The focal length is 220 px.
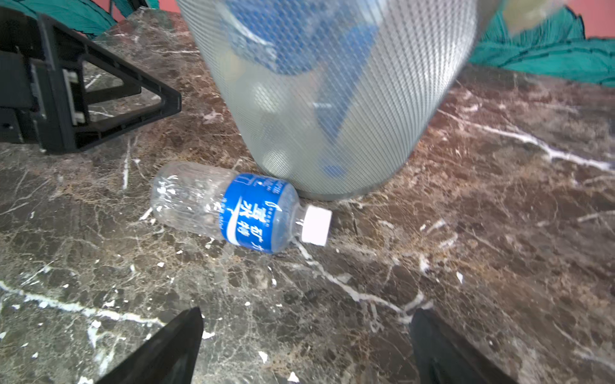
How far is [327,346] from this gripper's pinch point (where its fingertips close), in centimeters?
10.6

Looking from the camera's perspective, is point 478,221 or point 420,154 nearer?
point 478,221

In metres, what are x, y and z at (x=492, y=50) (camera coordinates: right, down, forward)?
(0.302, -0.223, 0.347)

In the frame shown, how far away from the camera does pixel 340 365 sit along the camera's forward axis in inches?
6.72

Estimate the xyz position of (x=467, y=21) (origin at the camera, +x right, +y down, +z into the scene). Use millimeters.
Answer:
(84, -85, 111)

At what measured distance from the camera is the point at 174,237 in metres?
0.23

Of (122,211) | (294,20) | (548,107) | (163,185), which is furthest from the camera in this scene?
(548,107)

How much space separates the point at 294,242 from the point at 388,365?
12.2 centimetres

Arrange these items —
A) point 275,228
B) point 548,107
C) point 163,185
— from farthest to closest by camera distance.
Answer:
point 548,107 → point 163,185 → point 275,228

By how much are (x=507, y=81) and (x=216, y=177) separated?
0.41m

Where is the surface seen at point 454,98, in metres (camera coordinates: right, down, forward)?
(0.210, -0.132, 0.302)

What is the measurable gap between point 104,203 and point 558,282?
0.47m

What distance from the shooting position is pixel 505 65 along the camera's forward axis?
351 millimetres

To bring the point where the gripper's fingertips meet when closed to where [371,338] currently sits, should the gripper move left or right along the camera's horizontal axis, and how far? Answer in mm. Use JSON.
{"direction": "right", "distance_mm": 56}

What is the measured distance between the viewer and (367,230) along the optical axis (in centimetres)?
22.1

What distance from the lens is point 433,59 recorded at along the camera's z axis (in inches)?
4.92

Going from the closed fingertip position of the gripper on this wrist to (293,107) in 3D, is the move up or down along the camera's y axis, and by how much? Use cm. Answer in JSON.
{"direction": "up", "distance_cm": 10.5}

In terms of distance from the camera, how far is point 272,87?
0.13 meters

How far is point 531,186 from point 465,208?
0.08 metres

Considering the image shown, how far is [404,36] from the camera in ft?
0.35

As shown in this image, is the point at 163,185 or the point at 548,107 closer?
the point at 163,185

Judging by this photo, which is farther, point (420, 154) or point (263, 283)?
point (420, 154)

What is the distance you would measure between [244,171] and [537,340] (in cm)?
30.8

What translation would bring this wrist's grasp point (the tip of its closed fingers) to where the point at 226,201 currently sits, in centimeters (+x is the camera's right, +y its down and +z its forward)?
(-6.3, -4.8, 8.1)

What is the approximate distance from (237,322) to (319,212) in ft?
0.38

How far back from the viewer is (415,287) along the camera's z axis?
19.3 centimetres

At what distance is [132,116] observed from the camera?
154mm
